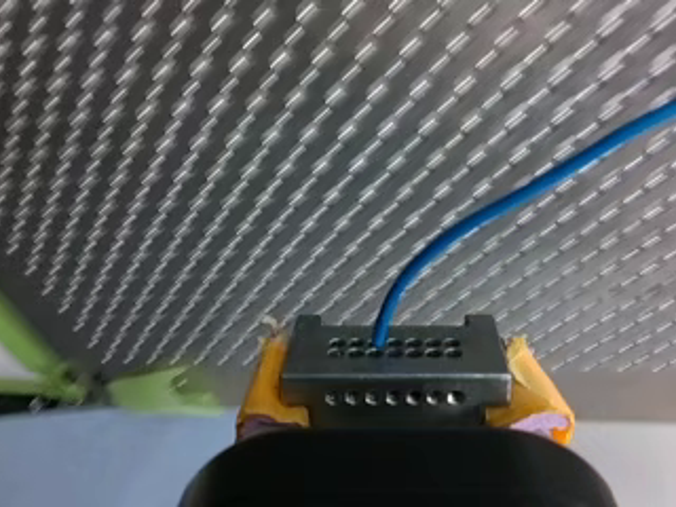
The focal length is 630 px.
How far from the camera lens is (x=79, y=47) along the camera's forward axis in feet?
1.018

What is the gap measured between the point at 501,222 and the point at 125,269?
9.63 inches

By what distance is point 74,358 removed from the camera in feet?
1.713

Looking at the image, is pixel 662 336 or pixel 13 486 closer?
pixel 662 336

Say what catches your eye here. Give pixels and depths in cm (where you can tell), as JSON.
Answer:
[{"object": "perforated table", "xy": [197, 159], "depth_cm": 34.4}, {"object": "blue cable", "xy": [524, 195]}]

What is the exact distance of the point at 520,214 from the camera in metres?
0.322

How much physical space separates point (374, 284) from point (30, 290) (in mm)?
252

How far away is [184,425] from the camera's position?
0.571 metres

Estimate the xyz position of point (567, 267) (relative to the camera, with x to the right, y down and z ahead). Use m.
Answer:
(0.125, 0.007, 0.340)

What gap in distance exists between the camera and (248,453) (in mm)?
81

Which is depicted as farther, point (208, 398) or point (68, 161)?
point (208, 398)

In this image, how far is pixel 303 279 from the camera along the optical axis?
15.55 inches

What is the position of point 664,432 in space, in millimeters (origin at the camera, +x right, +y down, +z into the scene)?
(228, 125, 429)

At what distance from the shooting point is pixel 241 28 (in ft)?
0.932

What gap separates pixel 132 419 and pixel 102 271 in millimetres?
195

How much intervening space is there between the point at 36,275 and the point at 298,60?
26.8cm

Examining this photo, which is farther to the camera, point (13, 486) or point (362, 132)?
point (13, 486)

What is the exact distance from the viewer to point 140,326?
0.471 meters
